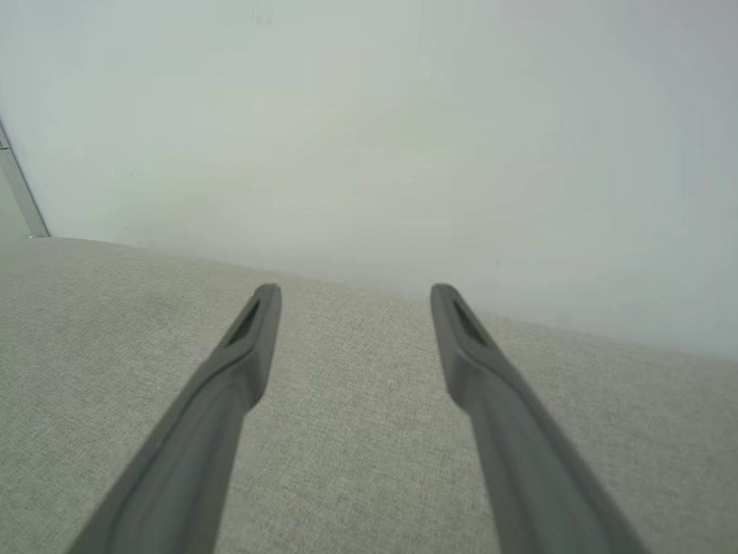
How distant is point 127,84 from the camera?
0.55 m

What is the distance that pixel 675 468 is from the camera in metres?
0.20

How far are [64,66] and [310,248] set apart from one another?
51.6cm

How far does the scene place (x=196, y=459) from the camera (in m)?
0.06

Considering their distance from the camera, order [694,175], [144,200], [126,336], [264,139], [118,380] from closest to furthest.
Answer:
1. [118,380]
2. [126,336]
3. [694,175]
4. [264,139]
5. [144,200]

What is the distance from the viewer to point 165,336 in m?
0.29

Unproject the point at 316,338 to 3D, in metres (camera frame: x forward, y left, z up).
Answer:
(0.290, 0.041, -0.047)

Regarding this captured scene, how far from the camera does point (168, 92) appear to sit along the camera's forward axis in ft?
1.75

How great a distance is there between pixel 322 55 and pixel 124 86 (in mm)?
347

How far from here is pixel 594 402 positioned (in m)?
0.24

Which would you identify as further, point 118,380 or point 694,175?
point 694,175

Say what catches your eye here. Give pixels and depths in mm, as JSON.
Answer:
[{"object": "wall", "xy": [399, 115], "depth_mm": 442}]

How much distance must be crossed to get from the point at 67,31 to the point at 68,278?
1.467ft

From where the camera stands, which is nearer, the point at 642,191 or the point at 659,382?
the point at 659,382

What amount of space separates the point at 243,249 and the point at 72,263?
0.802 feet

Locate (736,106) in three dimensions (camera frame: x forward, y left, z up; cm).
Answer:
(34.0, -33.6, 15.6)

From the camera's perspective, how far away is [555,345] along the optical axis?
29.8cm

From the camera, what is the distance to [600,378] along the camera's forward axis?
26.1cm
